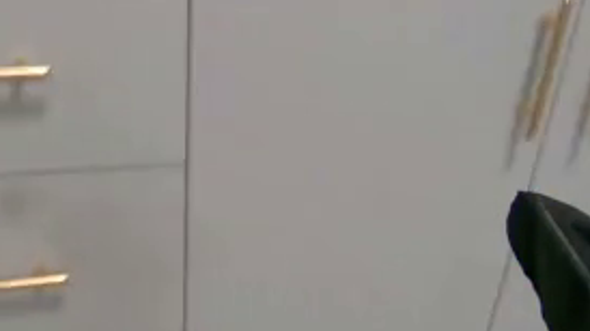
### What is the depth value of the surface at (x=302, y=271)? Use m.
~0.883 m.

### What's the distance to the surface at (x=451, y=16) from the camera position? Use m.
~0.776 m.

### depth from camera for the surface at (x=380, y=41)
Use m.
~0.761 m.

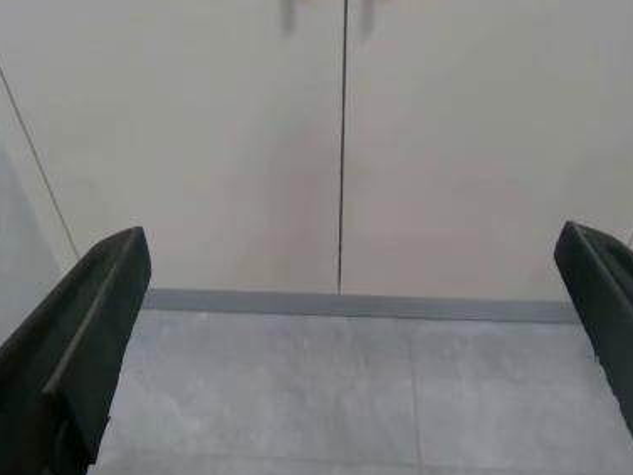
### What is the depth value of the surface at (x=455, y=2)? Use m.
~0.587 m.

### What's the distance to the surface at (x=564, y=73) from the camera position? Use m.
~0.634 m.

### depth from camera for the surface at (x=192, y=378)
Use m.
~0.924 m.

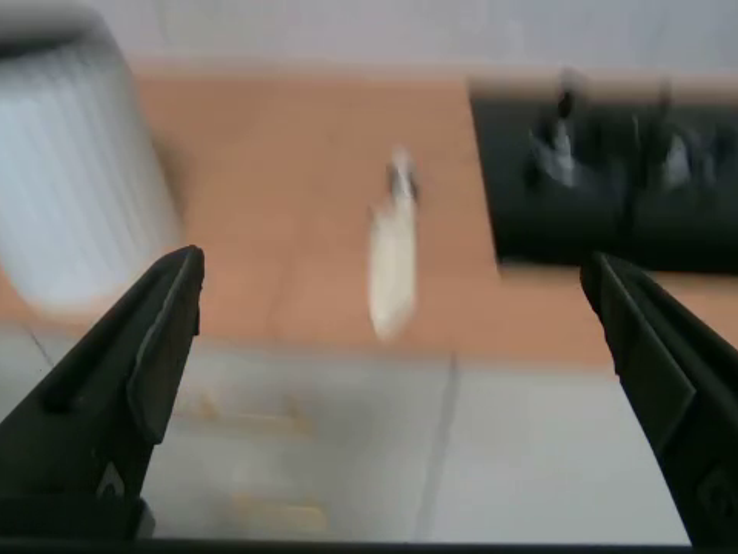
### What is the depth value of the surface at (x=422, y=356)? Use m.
~0.439 m.

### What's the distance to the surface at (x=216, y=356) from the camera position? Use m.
~0.466 m.

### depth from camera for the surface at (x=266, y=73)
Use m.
~0.834 m.

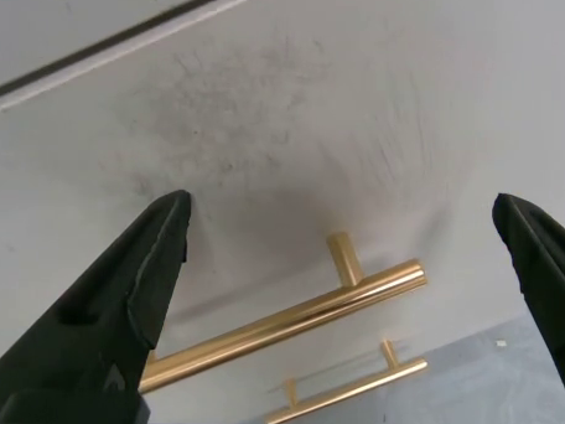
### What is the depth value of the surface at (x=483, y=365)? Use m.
~0.539 m.

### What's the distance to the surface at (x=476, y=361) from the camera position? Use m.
~0.545 m.

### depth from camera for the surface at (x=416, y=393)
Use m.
~0.552 m.

